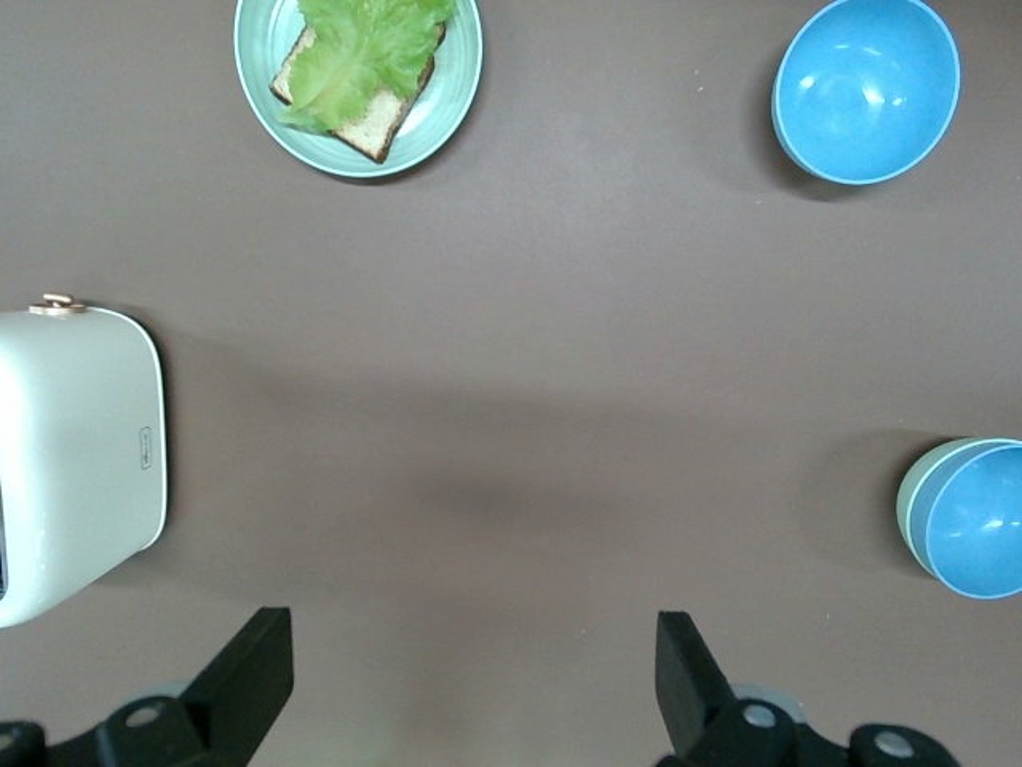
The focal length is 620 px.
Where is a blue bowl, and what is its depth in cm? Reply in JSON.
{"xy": [984, 523], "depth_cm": 55.6}
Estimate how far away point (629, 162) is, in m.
0.518
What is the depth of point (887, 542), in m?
0.578
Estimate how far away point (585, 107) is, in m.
0.511
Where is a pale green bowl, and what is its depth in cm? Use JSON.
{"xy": [909, 508], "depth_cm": 53.2}
